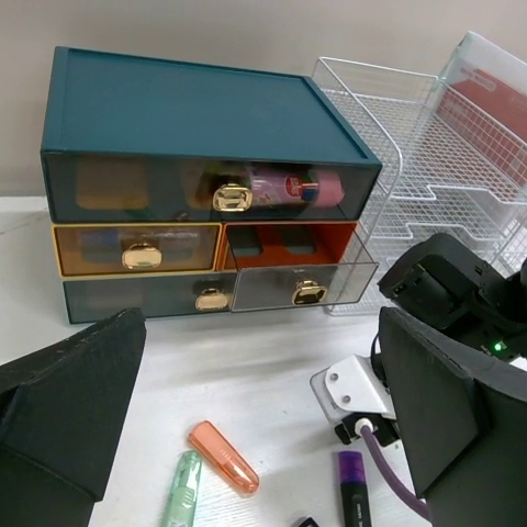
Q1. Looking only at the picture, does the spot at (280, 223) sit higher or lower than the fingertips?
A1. higher

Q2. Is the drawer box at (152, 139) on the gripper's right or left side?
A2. left

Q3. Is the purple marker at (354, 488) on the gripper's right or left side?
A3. right

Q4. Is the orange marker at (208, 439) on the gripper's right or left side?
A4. left

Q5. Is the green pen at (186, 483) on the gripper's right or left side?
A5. left

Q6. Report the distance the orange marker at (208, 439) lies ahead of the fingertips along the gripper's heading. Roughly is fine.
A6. 6 cm

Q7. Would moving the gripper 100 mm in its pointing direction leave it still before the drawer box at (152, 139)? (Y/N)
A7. Y

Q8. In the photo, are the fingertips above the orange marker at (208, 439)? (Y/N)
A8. Y

